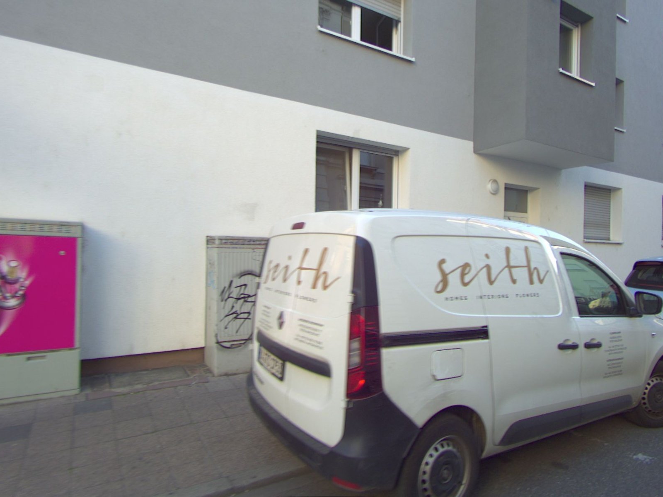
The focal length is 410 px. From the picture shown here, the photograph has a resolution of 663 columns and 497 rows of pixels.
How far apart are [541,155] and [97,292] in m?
7.97

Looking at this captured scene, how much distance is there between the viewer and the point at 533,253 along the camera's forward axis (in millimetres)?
2941

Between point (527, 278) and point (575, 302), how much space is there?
58cm

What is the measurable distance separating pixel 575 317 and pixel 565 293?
0.18 m

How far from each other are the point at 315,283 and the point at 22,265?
3138mm

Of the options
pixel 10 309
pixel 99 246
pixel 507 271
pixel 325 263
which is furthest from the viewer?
pixel 99 246

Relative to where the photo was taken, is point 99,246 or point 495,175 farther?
point 495,175

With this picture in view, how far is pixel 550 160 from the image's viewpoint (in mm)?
8633

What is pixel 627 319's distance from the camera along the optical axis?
3422 millimetres

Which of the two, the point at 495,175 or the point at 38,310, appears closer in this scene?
the point at 38,310

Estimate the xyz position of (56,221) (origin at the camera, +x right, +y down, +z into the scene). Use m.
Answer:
(-2.63, -0.25, 3.91)

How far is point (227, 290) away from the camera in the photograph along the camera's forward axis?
4721 millimetres

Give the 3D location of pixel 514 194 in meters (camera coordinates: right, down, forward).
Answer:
(3.97, -1.14, 8.87)

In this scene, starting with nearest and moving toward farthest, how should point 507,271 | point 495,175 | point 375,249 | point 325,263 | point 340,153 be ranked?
point 375,249
point 325,263
point 507,271
point 340,153
point 495,175

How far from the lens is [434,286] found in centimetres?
235

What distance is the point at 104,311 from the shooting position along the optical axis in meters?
4.50

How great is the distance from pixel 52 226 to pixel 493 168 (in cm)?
714

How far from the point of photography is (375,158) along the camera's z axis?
30.3ft

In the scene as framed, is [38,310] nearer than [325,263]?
No

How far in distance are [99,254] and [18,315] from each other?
973mm

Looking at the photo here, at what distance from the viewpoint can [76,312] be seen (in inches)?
167

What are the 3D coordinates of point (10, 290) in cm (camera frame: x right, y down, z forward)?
(-291, 37, 370)

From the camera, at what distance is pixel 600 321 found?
10.4 feet
